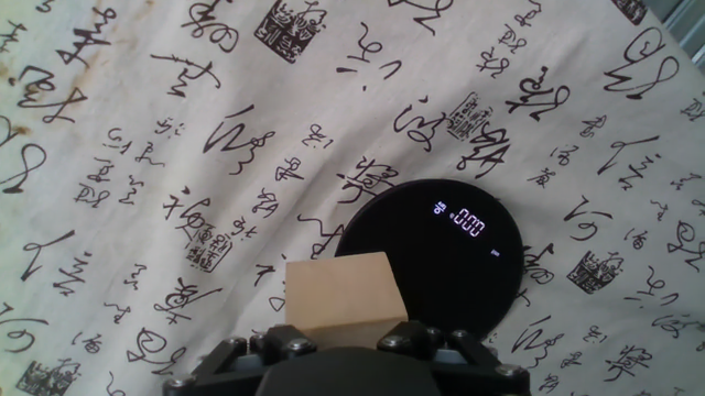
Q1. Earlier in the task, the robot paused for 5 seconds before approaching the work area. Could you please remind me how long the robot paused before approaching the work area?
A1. 5 seconds.

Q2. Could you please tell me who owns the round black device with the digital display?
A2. I can't tell who owns it from the photo.

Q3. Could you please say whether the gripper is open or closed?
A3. The gripper is open, with its fingers spread apart around the block.

Q4. The point at (492, 287) vs the point at (118, 42): is the first one nearer the camera? Return a boolean.
A4. False

Q5. Of the point at (353, 48) and the point at (557, 176), which sits deeper in the scene?
A5. Farther: the point at (557, 176)

Q6. The scale seen at (433, 255) and the point at (690, 345): which one is nearer to the camera?
A6. The scale seen at (433, 255) is nearer.

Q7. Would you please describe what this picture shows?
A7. A gripper is at a pale tan block beside a round black digital scale, on a light surface covered with dark calligraphy and seal-like stamps.

